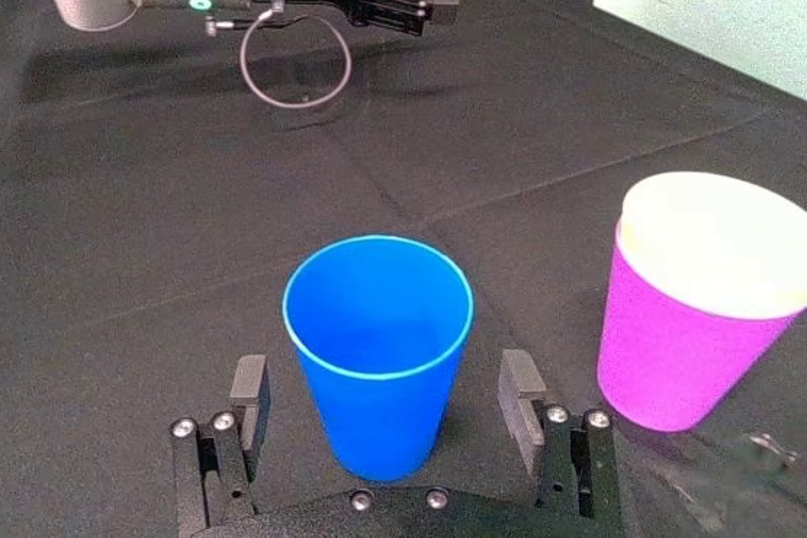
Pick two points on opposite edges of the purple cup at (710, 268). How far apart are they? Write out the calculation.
Physical span ≈ 10.3 cm
Edges: (688, 429), (724, 175)
Span in the image = √((724 - 688)² + (429 - 175)²) = 257 px
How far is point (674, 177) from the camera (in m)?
0.218
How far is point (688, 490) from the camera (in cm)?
21.4
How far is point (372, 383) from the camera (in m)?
0.166
